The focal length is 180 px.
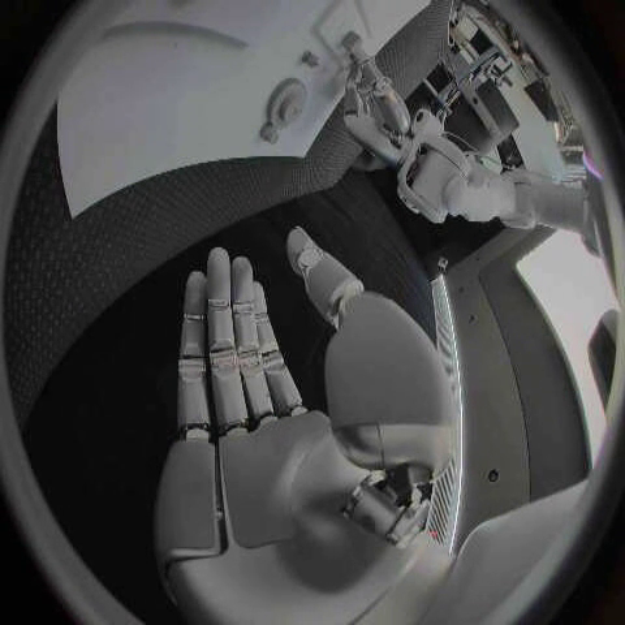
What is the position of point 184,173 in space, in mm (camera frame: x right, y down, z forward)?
(-139, -124, 145)

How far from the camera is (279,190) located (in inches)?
14.87

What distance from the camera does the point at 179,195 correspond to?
0.16 metres

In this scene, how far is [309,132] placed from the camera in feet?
0.88

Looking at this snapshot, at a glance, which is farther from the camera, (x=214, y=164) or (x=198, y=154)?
(x=214, y=164)

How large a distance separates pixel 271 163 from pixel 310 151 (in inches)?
4.91

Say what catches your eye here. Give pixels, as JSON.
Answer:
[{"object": "board", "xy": [169, 106]}]

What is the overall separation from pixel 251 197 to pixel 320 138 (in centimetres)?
19.4

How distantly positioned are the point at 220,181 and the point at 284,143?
12.1 cm

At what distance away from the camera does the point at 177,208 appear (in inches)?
6.79

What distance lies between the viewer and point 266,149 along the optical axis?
22.2 centimetres

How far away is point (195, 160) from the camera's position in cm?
14.1

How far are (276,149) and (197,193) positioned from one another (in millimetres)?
143

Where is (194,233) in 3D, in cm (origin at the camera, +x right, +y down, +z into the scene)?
(-17.9, -9.9, 23.5)

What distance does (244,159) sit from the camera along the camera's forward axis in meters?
0.21

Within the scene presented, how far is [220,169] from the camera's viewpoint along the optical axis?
190 millimetres
